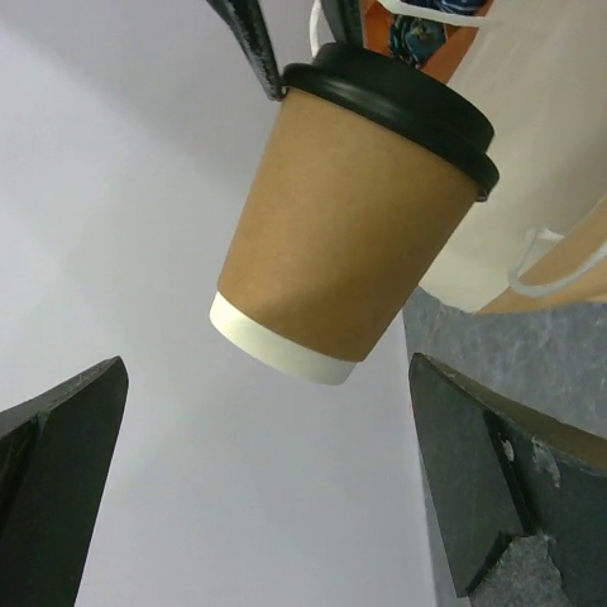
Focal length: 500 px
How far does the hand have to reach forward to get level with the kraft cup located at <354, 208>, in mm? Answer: about 42mm
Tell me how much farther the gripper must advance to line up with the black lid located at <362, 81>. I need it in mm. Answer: about 68mm
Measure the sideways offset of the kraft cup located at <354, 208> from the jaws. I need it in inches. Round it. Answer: right 1in
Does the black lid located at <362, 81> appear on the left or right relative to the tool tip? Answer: right
